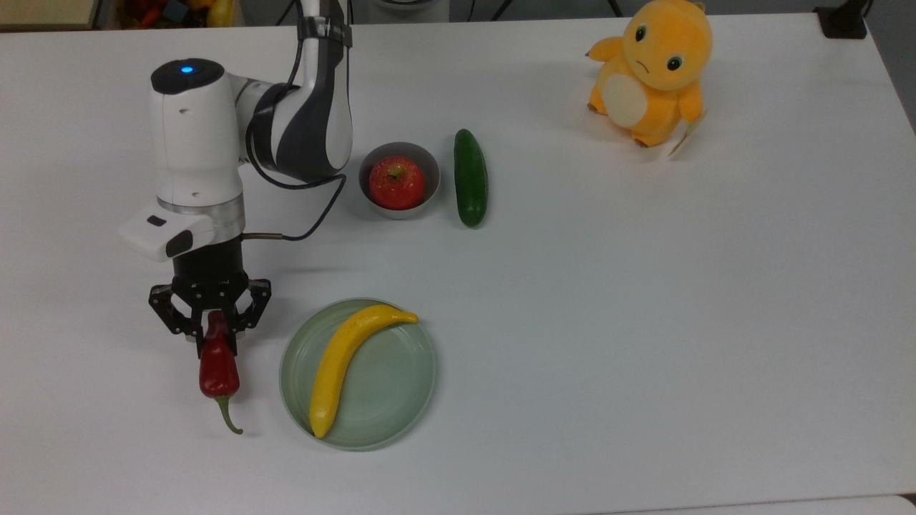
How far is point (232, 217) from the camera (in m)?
0.690
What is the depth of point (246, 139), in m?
0.694
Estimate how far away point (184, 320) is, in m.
0.778
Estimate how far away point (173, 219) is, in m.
0.657
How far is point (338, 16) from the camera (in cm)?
68.3
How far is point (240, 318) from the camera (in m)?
0.795
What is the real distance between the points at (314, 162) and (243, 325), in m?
0.243
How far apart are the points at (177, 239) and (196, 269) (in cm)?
6.7
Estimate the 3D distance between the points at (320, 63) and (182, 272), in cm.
27.7
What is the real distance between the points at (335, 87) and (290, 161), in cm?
9.3
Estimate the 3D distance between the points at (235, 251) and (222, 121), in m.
0.157
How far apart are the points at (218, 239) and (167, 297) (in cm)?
12.3
